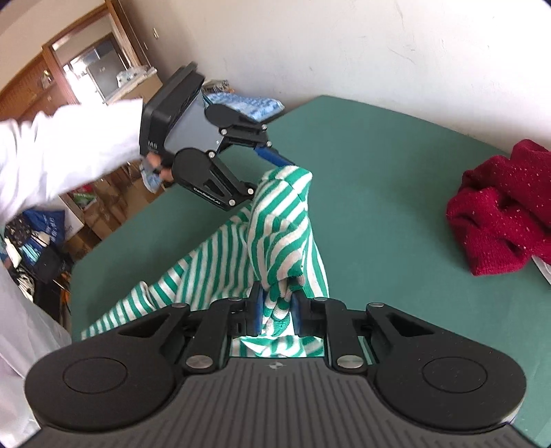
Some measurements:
Question: What depth would a depth sensor at the camera report for the spot at pixel (433, 395)?
(A) 71 millimeters
(B) 39 millimeters
Answer: B

Question: Could you tell me how far apart the spot at pixel (433, 395) and the spot at pixel (325, 121) really are?
(A) 1898 millimeters
(B) 1004 millimeters
(C) 531 millimeters
Answer: C

Question: How much distance separates the camera from the spot at pixel (290, 117)?
(A) 141 millimeters
(B) 71 millimeters
(C) 559 millimeters
(D) 281 millimeters
Answer: C

